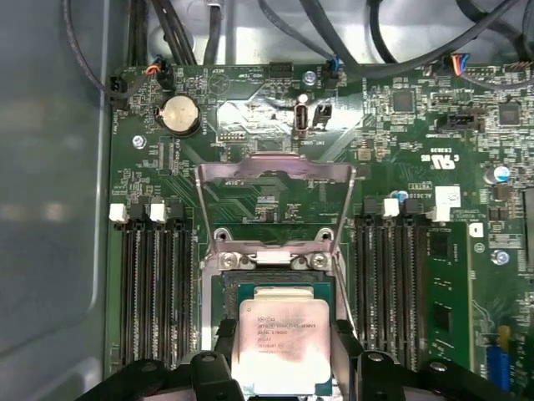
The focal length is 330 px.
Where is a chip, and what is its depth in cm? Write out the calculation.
Position in the image: (403, 98)
Edges: (403, 90), (403, 112)
Apparent size = 112 - 90 = 22 px
Real size ≈ 1.2 cm
Depth = focal length · real size / apparent size = 330 · 1.2 / 22 = 18.0 cm
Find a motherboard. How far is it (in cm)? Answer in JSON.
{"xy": [401, 175], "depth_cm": 17.9}
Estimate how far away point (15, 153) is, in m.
0.118
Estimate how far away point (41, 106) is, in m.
0.131
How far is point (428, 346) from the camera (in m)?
0.164
